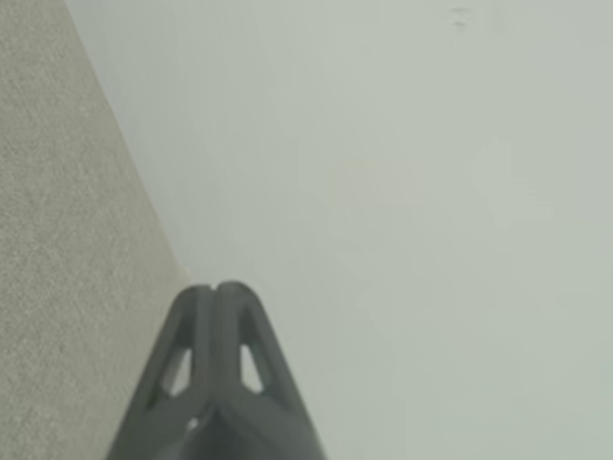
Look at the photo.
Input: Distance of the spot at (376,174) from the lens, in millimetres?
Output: 657mm.
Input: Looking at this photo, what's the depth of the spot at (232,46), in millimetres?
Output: 594mm.
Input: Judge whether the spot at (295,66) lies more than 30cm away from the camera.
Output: Yes.
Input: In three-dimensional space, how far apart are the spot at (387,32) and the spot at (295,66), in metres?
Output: 0.083m.
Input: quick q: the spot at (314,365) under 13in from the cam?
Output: No.
